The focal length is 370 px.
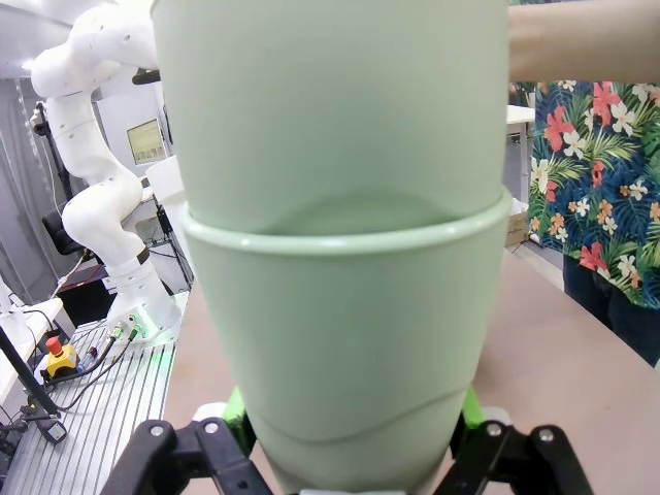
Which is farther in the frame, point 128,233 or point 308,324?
point 128,233

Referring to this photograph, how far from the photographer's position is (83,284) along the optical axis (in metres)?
1.947

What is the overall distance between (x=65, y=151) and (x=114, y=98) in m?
3.024

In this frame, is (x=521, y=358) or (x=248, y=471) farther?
(x=521, y=358)

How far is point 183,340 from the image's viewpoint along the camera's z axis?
1.935 feet

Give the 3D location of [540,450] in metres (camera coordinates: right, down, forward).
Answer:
(0.055, 0.049, 0.076)

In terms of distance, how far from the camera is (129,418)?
2.039ft

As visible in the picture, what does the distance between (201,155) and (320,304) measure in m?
0.034

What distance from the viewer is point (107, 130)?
3.105 metres

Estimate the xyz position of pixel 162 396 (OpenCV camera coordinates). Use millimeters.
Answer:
(-348, 282, 671)

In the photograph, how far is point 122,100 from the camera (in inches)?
114.60

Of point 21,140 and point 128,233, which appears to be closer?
point 128,233

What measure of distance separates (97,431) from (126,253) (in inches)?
16.02

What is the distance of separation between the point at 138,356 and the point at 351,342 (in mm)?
901

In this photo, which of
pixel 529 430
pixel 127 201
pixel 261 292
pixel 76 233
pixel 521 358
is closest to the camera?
pixel 261 292

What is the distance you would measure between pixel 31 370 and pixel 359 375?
3.859ft

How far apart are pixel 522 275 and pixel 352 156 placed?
0.587m

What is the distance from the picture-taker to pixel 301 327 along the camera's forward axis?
68 millimetres

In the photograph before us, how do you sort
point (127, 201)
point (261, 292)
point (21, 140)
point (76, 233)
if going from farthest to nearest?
point (21, 140)
point (127, 201)
point (76, 233)
point (261, 292)

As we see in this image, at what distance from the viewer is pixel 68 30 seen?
2.798m

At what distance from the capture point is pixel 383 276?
6.1cm

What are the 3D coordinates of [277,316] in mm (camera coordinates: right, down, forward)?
(-10, 10, 68)

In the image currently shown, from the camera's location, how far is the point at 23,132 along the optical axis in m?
3.171
